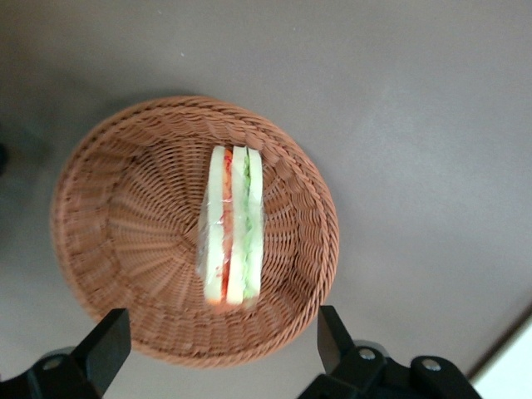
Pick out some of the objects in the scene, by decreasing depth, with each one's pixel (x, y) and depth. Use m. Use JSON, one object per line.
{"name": "brown wicker basket", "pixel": [126, 202], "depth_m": 0.358}
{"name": "wrapped sandwich", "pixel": [230, 258], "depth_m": 0.262}

